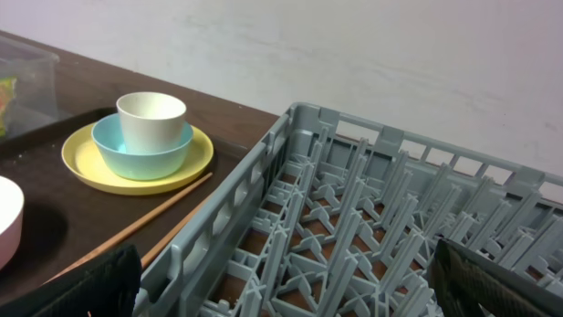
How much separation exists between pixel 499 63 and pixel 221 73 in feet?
1.669

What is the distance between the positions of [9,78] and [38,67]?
0.036 meters

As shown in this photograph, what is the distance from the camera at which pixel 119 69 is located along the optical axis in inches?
27.15

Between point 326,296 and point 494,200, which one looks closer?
point 326,296

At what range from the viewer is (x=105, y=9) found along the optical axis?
656 mm

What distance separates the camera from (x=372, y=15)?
1.653 feet

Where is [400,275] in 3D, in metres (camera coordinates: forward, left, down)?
(0.267, -0.107, 0.106)

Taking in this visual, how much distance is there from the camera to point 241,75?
0.623 meters

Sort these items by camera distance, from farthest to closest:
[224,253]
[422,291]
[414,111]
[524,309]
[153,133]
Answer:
[414,111]
[153,133]
[224,253]
[422,291]
[524,309]

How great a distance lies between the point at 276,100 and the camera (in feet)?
2.041

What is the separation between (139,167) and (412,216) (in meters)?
0.355

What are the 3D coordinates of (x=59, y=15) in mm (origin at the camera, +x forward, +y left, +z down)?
(700, 531, -341)

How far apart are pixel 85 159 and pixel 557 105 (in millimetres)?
708

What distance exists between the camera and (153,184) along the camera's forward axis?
1.152 feet

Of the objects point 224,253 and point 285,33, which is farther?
point 285,33

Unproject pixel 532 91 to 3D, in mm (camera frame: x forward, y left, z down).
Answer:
(479, -409, -108)

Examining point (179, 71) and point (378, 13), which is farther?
point (179, 71)

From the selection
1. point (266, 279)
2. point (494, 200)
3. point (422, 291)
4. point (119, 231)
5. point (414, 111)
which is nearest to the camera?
point (422, 291)

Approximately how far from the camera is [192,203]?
0.350 metres

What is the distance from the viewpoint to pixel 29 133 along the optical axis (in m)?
0.383

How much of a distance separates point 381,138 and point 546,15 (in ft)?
1.003

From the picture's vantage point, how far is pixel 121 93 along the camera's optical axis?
0.581 metres

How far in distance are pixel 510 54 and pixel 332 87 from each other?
287 mm
